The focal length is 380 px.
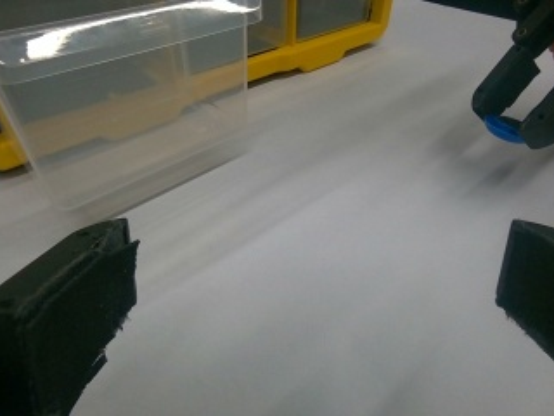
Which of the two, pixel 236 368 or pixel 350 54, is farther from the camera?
pixel 350 54

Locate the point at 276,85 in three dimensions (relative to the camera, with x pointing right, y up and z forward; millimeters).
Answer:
(-1, 110, 339)

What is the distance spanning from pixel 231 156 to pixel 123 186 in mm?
75

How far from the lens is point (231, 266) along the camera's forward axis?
0.19 meters

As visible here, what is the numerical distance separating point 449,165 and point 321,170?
0.290 feet

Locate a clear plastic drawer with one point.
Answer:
(115, 104)

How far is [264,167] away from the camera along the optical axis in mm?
250

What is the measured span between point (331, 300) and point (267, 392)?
0.165ft

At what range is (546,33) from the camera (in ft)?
0.67

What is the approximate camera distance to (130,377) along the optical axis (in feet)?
0.48

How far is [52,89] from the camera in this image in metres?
0.15

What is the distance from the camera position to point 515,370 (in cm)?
15.0

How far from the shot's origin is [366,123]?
0.29 meters

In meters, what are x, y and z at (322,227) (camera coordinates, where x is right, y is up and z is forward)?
(0.026, -0.011, 0.209)

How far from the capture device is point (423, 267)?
0.19 meters

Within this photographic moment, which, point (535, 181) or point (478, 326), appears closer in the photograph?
point (478, 326)

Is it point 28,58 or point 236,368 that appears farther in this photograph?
point 236,368

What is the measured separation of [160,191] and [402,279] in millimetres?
148
